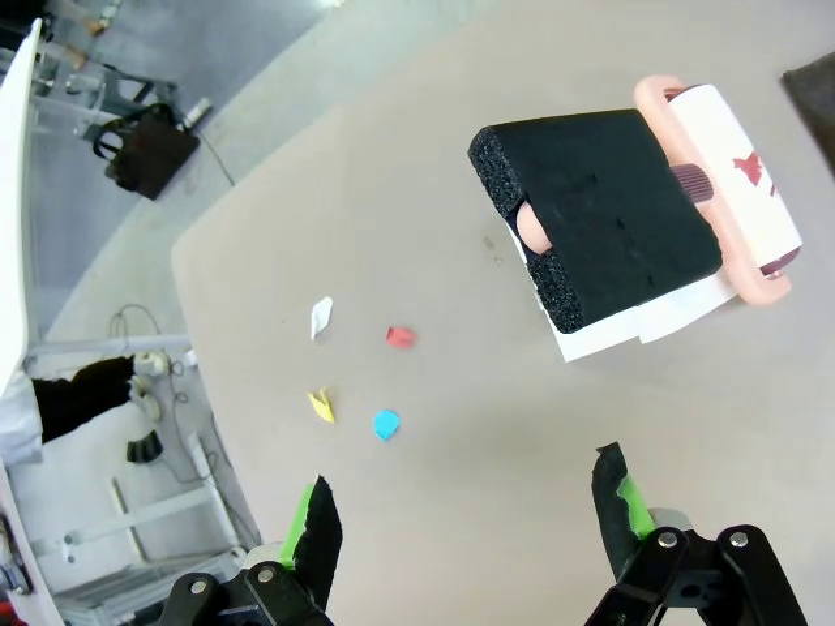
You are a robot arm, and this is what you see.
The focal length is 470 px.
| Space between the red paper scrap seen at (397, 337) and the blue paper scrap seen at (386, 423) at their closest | 5 cm |
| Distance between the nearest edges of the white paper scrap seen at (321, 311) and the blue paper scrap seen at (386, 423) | 8 cm |
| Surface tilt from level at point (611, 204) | 42° |
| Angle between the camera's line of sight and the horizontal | 65° |
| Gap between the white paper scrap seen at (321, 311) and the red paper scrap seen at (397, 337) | 5 cm |
